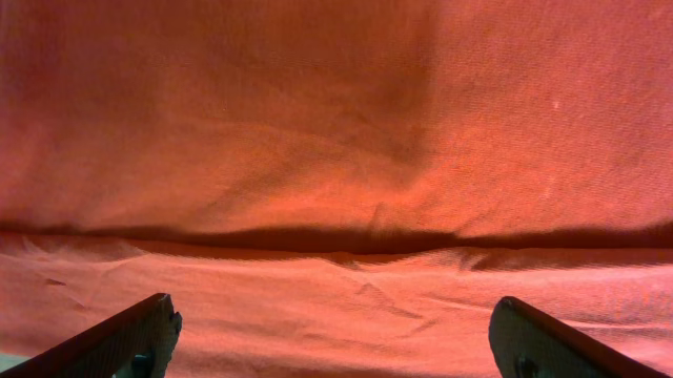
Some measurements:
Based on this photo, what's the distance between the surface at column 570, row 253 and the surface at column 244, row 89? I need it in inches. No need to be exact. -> Approximately 5 in.
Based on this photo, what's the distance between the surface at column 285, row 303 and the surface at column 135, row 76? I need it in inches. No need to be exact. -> Approximately 5 in.
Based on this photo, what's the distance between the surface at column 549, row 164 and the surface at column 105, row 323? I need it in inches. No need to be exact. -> Approximately 5 in.
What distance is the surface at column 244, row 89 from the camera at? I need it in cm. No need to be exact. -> Approximately 13 cm.
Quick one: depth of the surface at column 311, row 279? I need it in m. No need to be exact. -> Approximately 0.16 m.
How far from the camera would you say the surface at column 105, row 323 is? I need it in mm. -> Approximately 72 mm.
